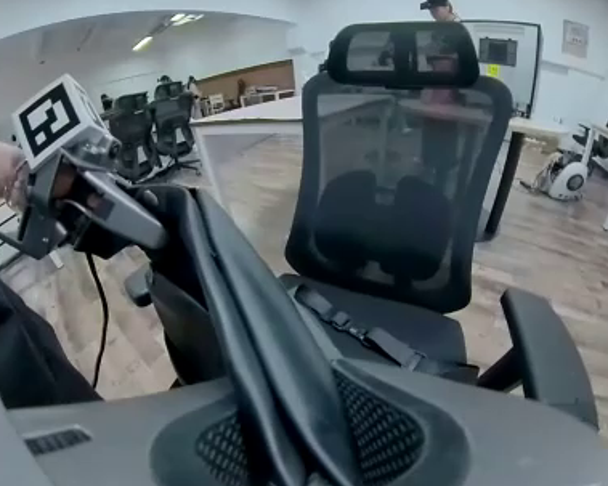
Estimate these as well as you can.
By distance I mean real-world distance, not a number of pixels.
Q1. Next, the distance between the spot at pixel (490, 154) and the spot at pixel (405, 16). No need to be exact. Answer in a sentence.
A1. Going straight from the spot at pixel (490, 154) to the spot at pixel (405, 16) covers 482 cm.

Q2. how about the spot at pixel (132, 95), is it farther than 300 cm from the camera
A2. no

Q3. Guess how far the spot at pixel (517, 174) is from the lens. No need to be exact. Answer in a sentence.
A3. The spot at pixel (517, 174) lies at roughly 213 cm from the camera.

Q4. I'd like to know the distance between the spot at pixel (433, 193) and the spot at pixel (132, 95). No need to be exact. Answer in a sentence.
A4. A straight line from the spot at pixel (433, 193) to the spot at pixel (132, 95) would be 248 cm long.

Q5. Find the depth of the spot at pixel (397, 310). No need to be exact. Answer in a sentence.
A5. The z-distance from the camera to the spot at pixel (397, 310) is 55 cm.

Q6. What is the distance between the spot at pixel (517, 174) and the spot at pixel (416, 85), measured point to point? No need to be exact. Answer in a sentence.
A6. The real-world distance between the spot at pixel (517, 174) and the spot at pixel (416, 85) is approximately 274 cm.

